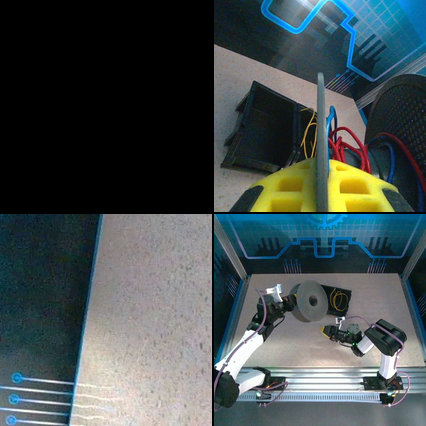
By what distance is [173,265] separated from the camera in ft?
1.040

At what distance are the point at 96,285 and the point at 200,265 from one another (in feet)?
1.080

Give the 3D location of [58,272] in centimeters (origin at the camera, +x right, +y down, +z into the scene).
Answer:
(-7.8, -7.8, 68.4)

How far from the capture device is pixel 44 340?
27.27 inches

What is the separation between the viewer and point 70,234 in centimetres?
68.1

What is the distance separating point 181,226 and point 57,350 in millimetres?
430

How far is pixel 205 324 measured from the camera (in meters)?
0.253

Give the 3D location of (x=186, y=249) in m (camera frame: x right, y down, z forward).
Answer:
(0.057, -0.050, 0.296)

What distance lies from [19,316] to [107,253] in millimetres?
211

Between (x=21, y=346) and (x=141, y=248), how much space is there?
1.159 ft

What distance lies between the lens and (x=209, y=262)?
0.847 ft

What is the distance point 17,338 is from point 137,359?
1.177 ft

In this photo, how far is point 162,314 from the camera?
0.323 metres

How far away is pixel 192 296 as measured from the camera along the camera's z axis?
27.6cm

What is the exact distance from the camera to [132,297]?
0.406 meters

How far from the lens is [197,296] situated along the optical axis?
269 mm

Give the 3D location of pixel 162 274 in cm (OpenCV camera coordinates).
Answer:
(4.5, -3.6, 33.5)

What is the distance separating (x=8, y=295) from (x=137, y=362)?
0.365 meters
